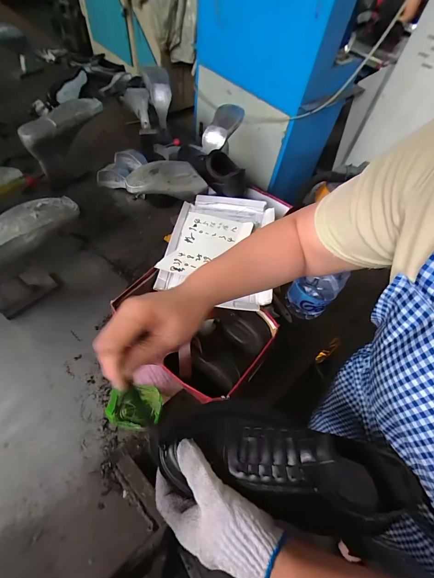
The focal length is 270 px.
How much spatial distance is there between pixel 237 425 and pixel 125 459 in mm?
291

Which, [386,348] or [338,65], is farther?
[338,65]

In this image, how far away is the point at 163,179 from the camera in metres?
0.698

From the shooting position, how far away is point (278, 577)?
0.785 feet

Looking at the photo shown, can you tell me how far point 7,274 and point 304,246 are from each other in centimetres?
60.0

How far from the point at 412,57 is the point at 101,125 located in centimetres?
130.1

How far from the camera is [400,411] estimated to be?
25.0 cm

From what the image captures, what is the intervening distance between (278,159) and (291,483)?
4.611 feet

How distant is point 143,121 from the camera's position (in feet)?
3.494

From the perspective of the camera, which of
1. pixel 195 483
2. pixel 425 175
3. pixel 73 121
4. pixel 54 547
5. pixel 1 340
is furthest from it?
pixel 73 121

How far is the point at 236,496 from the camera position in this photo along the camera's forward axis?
28.3cm

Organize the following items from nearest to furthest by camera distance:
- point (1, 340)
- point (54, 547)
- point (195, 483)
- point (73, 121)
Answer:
point (195, 483), point (54, 547), point (1, 340), point (73, 121)

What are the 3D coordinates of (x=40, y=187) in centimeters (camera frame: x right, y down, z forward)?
(-57.4, -32.9, 89.1)

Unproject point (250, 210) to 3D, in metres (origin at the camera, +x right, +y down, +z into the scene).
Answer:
(0.094, -0.219, 0.762)

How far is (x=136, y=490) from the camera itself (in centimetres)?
47.5

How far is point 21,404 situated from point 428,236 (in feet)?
2.327

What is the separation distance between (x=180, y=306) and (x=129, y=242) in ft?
2.117

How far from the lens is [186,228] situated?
0.706 m

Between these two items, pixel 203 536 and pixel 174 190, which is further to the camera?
pixel 174 190

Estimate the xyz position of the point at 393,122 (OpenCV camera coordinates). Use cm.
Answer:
(87.0, -81.8, 135.0)

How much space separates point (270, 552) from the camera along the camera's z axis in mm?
245

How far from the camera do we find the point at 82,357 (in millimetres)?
610
